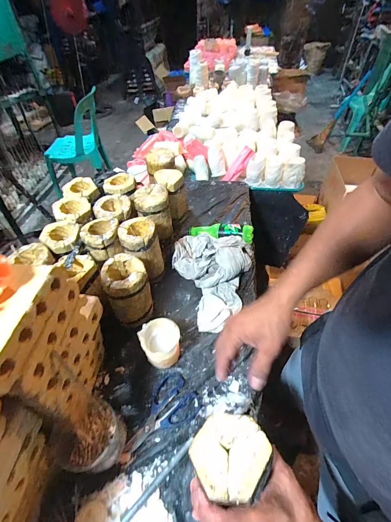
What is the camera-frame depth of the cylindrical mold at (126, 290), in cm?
59.6
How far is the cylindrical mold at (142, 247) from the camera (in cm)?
66.9
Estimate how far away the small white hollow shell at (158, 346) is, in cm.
55.0
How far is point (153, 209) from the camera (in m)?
0.712
